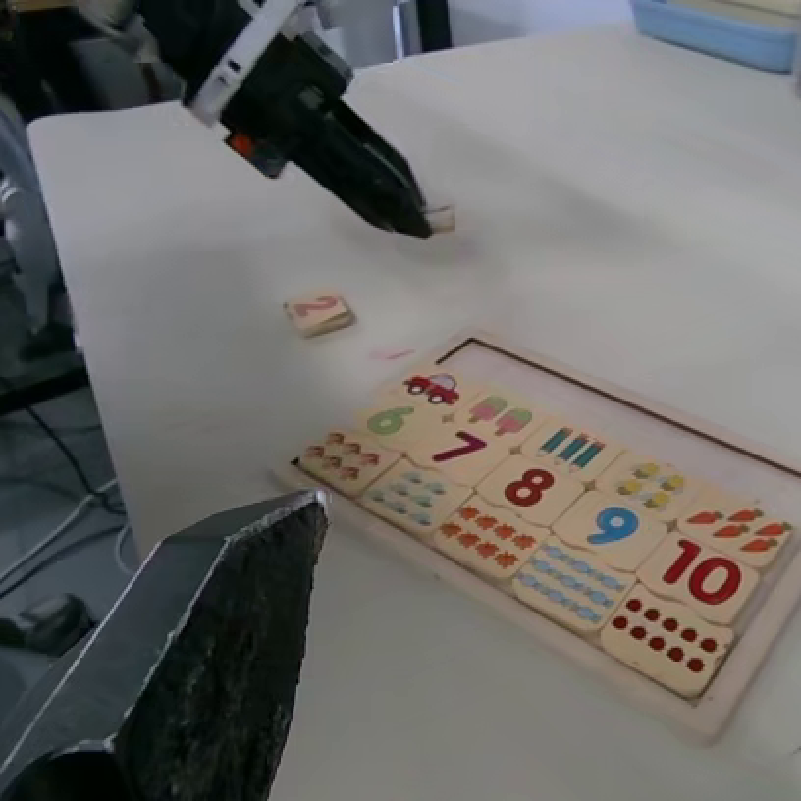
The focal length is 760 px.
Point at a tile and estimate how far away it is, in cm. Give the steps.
Position in the image: (564, 580)
Endpoints: (526, 564), (614, 608)
Size in the image = sqrt((614 - 526)^2 + (608 - 564)^2) = 98 px
True size: about 3.4 cm
Depth = focal length * true size / size in the image = 760 * 3.4 / 98 = 26.4 cm
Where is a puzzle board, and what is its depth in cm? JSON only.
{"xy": [633, 534], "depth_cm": 27.0}
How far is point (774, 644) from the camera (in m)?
0.236
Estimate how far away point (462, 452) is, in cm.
30.6
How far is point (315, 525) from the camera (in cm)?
9.8
